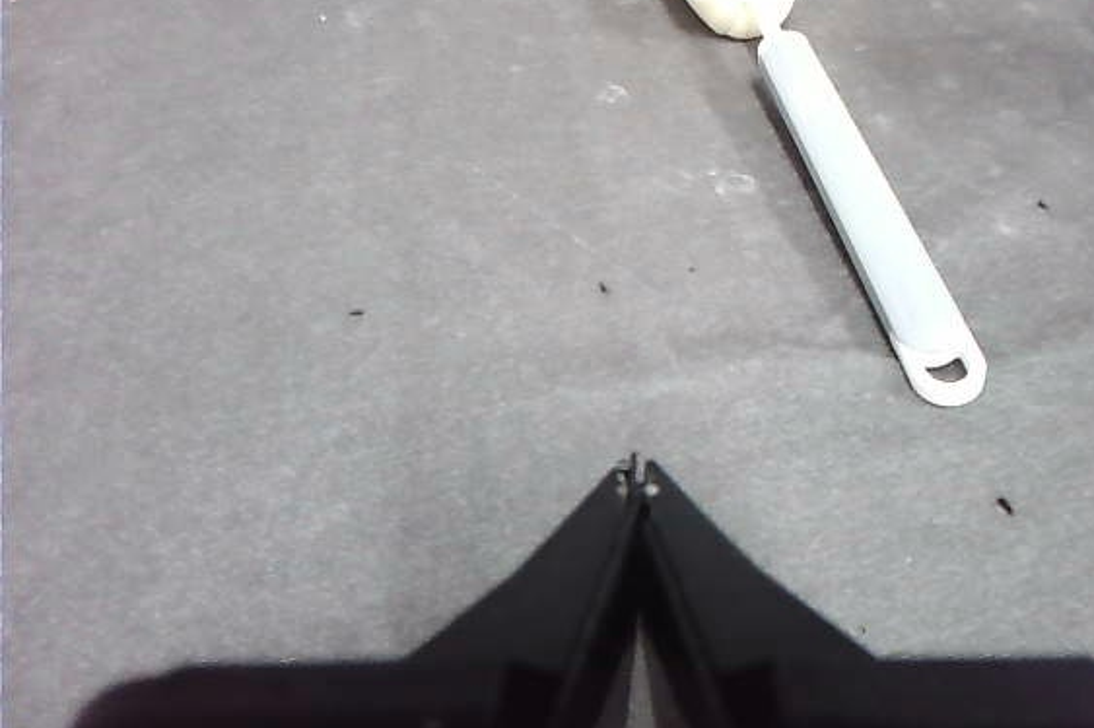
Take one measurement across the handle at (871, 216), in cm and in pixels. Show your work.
Actual size ≈ 1.9 cm
Edges: (841, 232), (898, 203)
Apparent size = √((898 - 841)² + (232 - 203)²) = 64 px
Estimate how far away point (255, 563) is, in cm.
20.3
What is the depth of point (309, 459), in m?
0.224
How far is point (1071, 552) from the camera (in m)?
0.201
